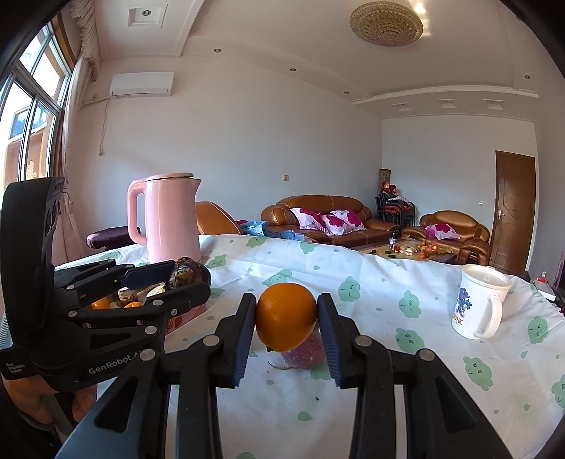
Point (361, 276) from the purple-red fruit near (305, 353), distance?
Answer:
About 24.8 cm
Am I right that point (327, 82) is closer to the camera than the purple-red fruit near (305, 353), or not? Return a boolean.
Answer:
False
Is the camera more than 70 cm away from point (273, 244)? Return a boolean.
Answer:
False
I want to know how far point (437, 149) is from the camera.
Answer:
About 313.1 cm
